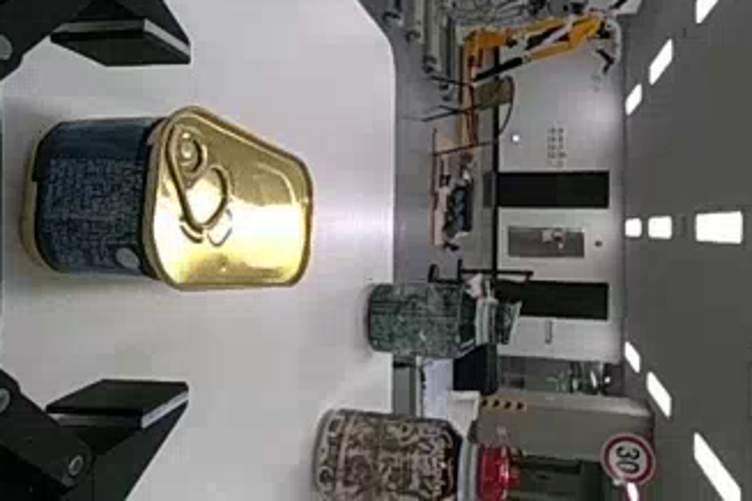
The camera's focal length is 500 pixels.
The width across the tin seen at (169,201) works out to 47 mm.
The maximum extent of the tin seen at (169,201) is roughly 100 mm.
